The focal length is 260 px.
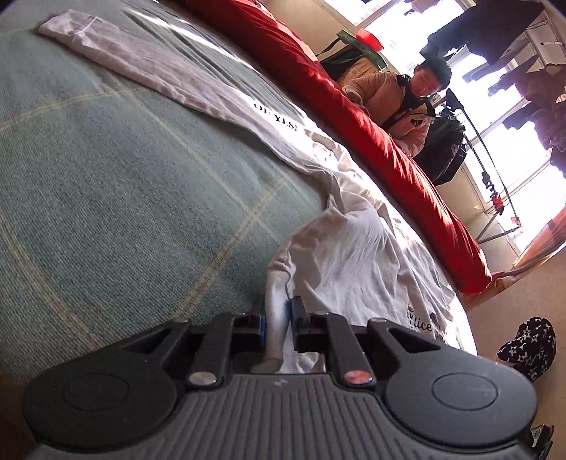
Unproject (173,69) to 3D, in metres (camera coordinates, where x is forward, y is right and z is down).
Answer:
(0.233, -0.120, -0.190)

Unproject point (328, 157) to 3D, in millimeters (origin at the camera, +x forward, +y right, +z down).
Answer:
(425, 80, -136)

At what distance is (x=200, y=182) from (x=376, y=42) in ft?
6.31

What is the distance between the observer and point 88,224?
0.10 metres

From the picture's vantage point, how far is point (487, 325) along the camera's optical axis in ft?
4.84

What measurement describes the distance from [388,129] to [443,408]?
1.43 meters

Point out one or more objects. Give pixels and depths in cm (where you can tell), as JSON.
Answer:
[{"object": "bed", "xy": [106, 177], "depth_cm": 12.1}, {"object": "white shirt", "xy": [354, 248]}]

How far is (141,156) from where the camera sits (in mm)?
148

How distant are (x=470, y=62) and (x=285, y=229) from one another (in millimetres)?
2912

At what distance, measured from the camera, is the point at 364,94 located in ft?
3.84

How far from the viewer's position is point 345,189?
366mm

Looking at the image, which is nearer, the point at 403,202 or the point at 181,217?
the point at 181,217

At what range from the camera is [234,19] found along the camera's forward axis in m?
0.56

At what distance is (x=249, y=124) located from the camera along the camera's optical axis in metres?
0.29

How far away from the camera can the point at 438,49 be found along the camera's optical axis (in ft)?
4.32

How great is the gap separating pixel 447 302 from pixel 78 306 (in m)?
0.66

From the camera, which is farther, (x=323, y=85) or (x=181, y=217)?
(x=323, y=85)

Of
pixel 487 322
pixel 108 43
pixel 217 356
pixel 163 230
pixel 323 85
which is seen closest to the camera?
pixel 217 356
